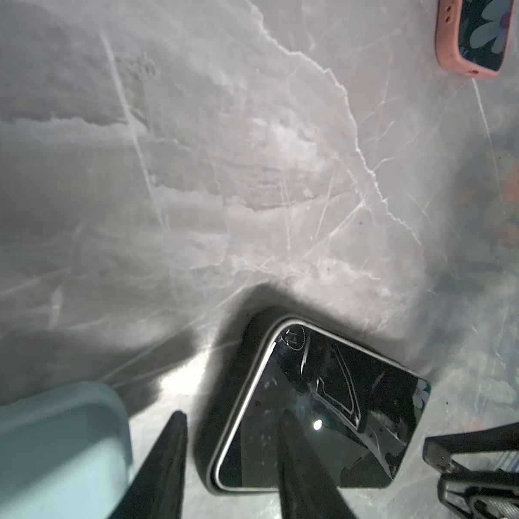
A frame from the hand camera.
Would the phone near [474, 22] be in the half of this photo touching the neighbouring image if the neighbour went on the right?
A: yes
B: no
A
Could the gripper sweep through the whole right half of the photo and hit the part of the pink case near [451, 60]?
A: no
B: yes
B
